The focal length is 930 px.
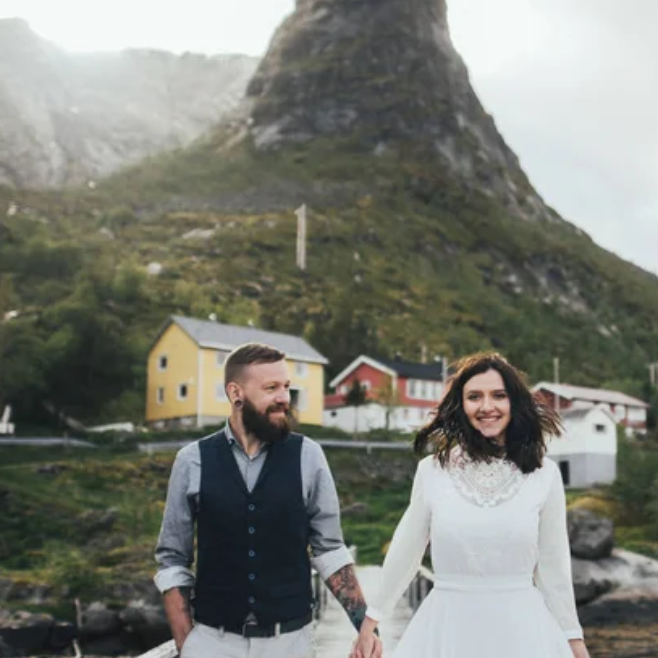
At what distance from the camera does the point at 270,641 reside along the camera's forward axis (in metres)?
4.30

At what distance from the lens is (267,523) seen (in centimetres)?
435

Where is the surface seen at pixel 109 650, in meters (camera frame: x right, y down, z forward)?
(-6.20, 9.09, 26.67)

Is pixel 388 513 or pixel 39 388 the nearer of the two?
pixel 388 513

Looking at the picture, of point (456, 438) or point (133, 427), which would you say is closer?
point (456, 438)

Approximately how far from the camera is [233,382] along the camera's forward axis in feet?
15.0

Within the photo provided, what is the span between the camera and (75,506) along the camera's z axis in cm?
3954

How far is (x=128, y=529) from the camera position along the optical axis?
125ft

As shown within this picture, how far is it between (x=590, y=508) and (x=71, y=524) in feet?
82.2

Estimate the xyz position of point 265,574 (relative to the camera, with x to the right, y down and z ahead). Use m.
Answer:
(-0.29, 1.13, 4.31)

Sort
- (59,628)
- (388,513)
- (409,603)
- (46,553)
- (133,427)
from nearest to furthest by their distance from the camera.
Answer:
(409,603) < (59,628) < (46,553) < (388,513) < (133,427)

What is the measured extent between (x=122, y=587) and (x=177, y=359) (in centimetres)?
3103

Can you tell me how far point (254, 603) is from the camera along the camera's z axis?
426 centimetres

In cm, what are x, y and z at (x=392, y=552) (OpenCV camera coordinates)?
(31, 111, 464)

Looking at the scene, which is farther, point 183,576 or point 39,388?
point 39,388

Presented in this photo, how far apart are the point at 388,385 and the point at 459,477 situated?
2570 inches

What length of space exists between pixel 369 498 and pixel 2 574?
21.6 metres

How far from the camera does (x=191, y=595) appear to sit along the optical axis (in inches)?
181

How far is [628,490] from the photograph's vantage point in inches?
1876

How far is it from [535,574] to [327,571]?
3.31ft

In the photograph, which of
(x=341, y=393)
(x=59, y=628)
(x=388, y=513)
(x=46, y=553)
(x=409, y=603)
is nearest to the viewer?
(x=409, y=603)

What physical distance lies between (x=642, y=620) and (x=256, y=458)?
33.1 metres

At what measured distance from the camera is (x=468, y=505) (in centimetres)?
431
